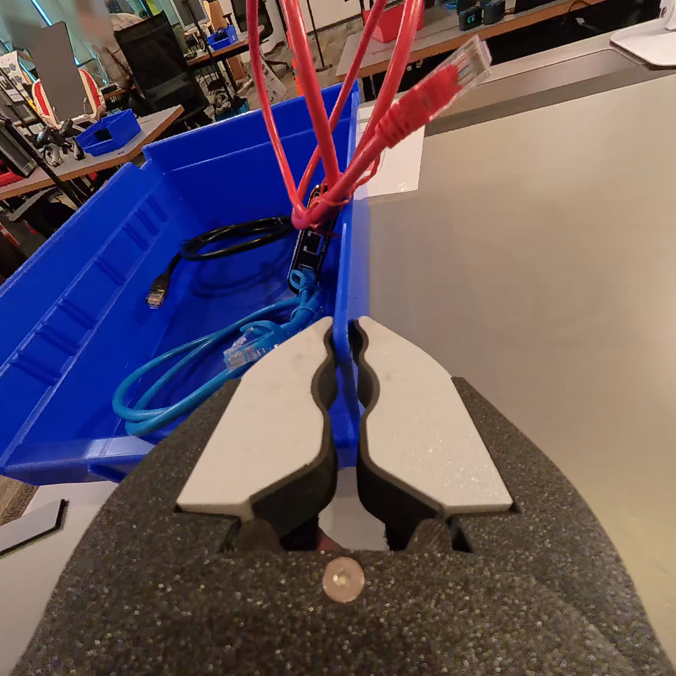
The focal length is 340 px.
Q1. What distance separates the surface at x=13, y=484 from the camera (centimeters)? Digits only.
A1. 143.4

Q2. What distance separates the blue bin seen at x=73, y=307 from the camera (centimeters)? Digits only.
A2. 23.3

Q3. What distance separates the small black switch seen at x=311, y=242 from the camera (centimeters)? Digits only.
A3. 22.3

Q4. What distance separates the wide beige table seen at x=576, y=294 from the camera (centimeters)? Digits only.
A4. 21.1

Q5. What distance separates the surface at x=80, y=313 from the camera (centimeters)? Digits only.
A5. 23.6

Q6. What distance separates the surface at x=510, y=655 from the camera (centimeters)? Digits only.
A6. 4.1

